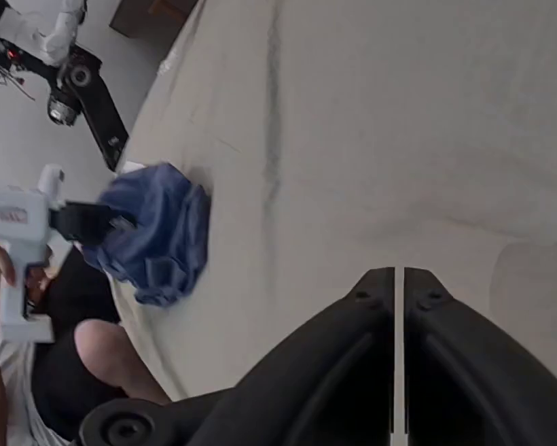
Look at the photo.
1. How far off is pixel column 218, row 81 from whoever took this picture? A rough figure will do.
550 millimeters
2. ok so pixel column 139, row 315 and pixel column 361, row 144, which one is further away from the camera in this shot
Pixel column 139, row 315
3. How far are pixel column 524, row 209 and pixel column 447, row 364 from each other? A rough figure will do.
119 millimeters
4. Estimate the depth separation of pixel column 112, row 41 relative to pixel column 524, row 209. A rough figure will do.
1864 millimeters
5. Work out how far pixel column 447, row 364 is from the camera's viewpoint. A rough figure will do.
72 millimeters
